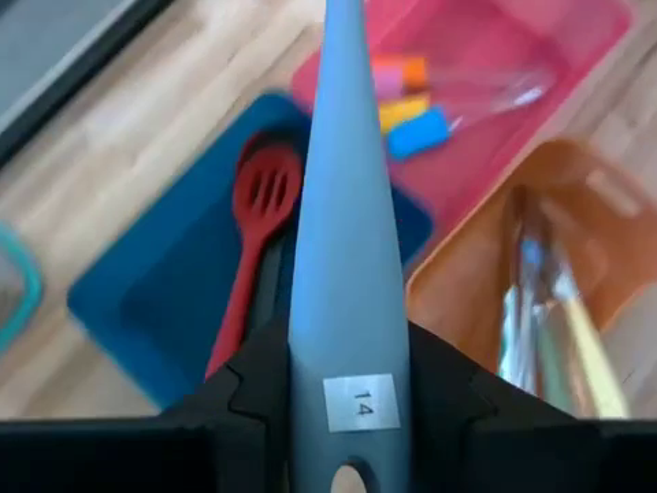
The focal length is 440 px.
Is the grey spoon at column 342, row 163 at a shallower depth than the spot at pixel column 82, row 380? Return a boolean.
true
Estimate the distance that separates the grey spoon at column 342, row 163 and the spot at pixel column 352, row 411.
roughly 4.9 cm
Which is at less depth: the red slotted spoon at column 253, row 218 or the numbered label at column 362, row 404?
the numbered label
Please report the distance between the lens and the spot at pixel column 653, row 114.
roughly 45.3 cm
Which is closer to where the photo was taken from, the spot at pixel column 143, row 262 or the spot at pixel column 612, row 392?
the spot at pixel column 612, row 392
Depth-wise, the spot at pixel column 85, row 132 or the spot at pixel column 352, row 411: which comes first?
the spot at pixel column 352, row 411
